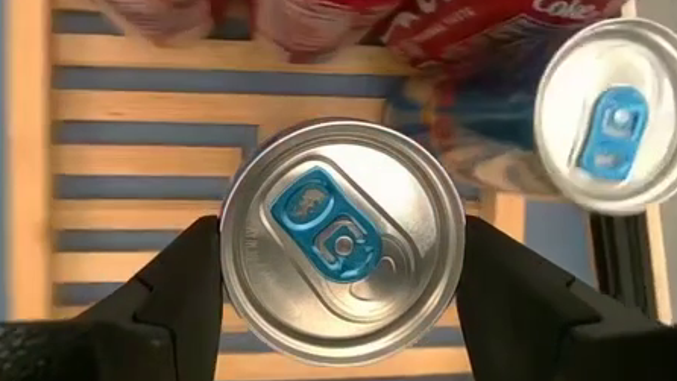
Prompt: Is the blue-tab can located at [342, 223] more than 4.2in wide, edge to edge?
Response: no

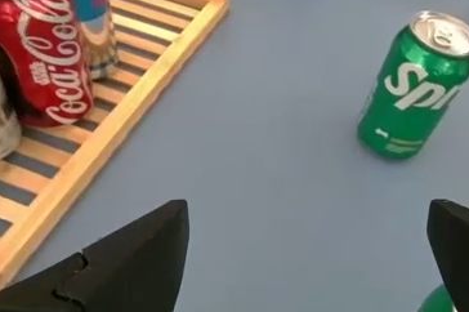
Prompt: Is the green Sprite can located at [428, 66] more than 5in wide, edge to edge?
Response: no

